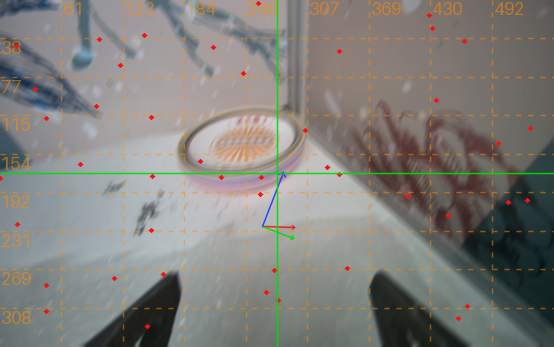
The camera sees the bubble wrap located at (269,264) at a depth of 194 millimeters.
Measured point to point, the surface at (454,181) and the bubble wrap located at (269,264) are 230 millimeters apart.
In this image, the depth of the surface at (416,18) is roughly 208 millimeters.
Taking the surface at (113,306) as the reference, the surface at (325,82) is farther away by 226 millimeters.
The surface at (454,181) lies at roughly 227 millimeters from the camera.
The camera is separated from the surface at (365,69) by 292 millimeters.
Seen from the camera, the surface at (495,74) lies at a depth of 167 millimeters.
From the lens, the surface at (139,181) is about 303 millimeters away.
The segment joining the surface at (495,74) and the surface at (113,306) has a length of 382 millimeters.
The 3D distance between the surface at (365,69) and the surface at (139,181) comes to 382 millimeters.
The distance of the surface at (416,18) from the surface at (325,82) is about 196 millimeters.
